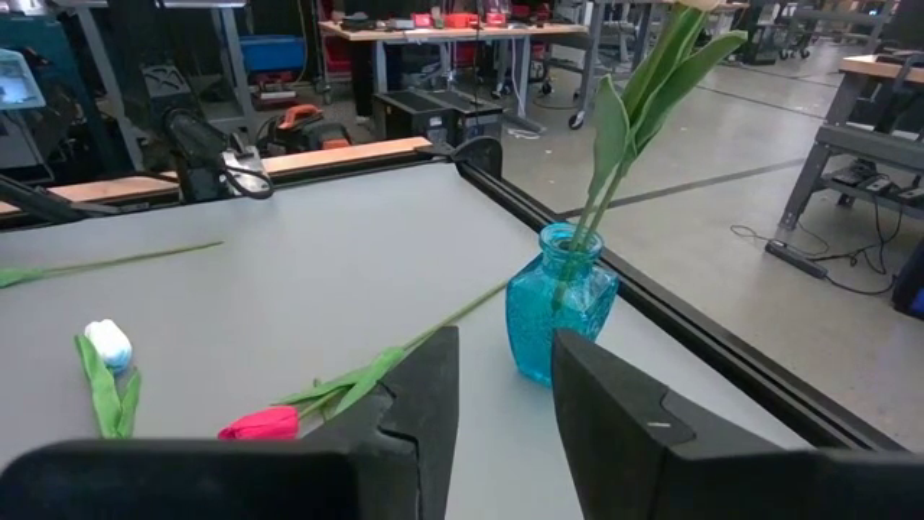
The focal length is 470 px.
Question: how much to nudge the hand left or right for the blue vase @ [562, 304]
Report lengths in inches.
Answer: Right by 2.3 inches

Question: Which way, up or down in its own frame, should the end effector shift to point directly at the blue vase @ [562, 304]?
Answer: Down

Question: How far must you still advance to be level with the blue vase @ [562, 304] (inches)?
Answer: 7.9 inches

